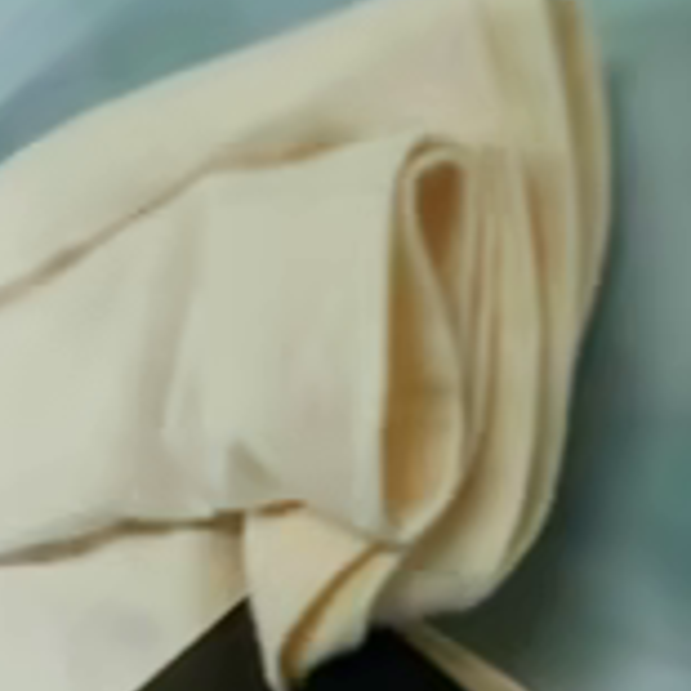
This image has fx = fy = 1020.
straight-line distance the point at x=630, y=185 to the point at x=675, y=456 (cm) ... 4
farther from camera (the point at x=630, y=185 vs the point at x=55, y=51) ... point at x=55, y=51
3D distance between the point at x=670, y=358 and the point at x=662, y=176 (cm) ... 2
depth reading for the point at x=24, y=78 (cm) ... 20
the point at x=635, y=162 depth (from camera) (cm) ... 13
